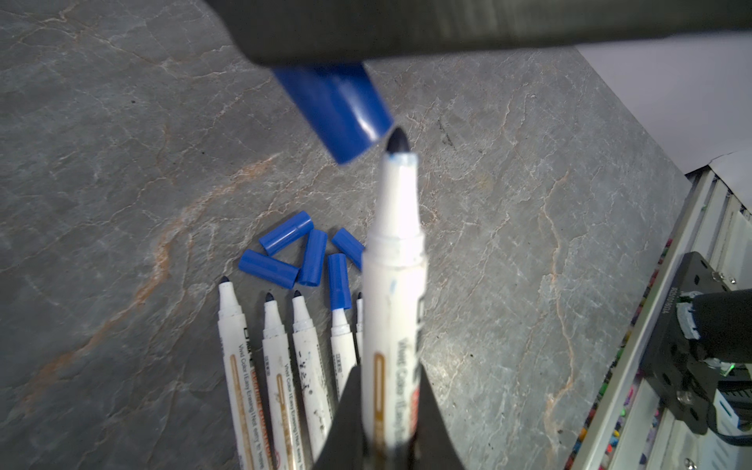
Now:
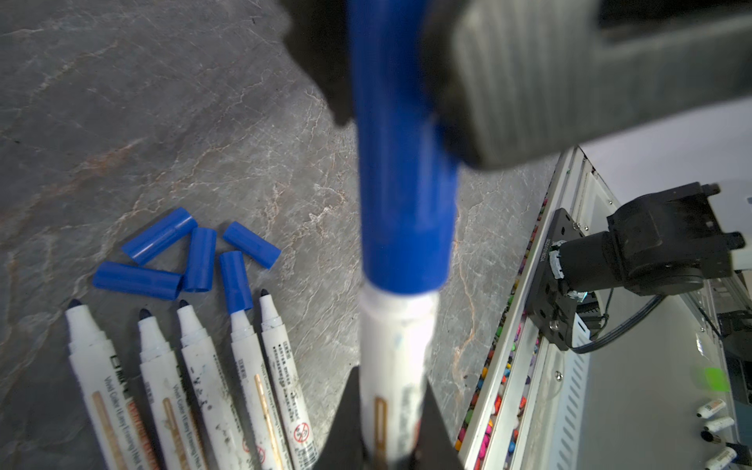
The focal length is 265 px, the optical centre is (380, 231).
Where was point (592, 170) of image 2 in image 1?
[742, 209]
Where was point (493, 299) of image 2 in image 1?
[598, 347]
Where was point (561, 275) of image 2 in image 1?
[694, 335]
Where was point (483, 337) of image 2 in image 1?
[584, 389]
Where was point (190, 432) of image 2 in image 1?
[293, 410]
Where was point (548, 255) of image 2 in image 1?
[675, 307]
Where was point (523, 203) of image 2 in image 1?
[640, 240]
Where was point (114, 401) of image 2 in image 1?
[243, 366]
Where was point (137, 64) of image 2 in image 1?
[281, 95]
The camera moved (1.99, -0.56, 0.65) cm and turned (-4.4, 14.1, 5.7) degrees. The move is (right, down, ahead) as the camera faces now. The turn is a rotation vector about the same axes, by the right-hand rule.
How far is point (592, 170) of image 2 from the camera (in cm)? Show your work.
Match in image 1: (742, 209)
Lens distortion: small
Without the rotation = (742, 209) rotated by (4.4, -14.1, -5.7) degrees = (599, 171)
Parallax in x = 599 − 592 = 7 px, too small to triangulate
Depth by eye ≈ 54.0 cm
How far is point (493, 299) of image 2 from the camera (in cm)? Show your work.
Match in image 1: (598, 347)
Lens distortion: small
Without the rotation = (598, 347) rotated by (4.4, -14.1, -5.7) degrees = (509, 293)
Parallax in x = 509 − 493 = 16 px
Pixels from centre = 509 − 380 = 129 px
Depth = (focal length × move right − pixels from centre × move ahead) ÷ parallax = (265 × 1.99 − 129 × 0.65) ÷ 16 = (527.35 − 83.85) ÷ 16 = 443.5 ÷ 16 = 27.7 cm
